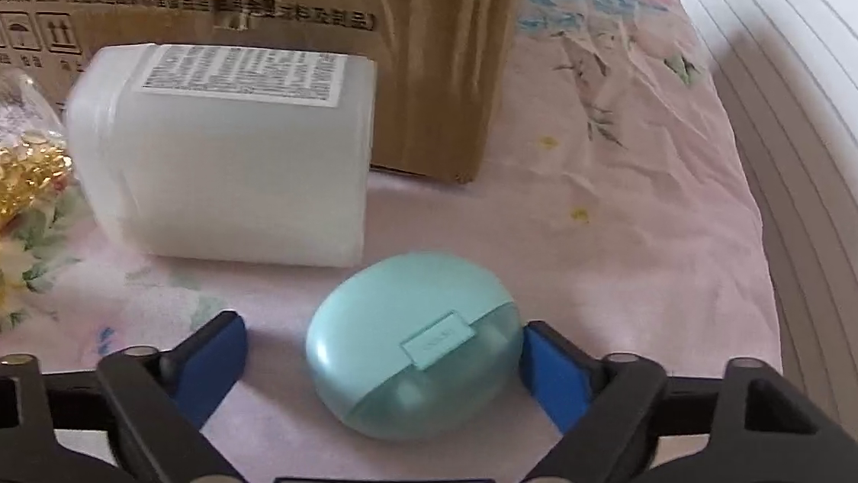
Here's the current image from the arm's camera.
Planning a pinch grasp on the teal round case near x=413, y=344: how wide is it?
0.054 m
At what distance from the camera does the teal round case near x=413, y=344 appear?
0.132 m
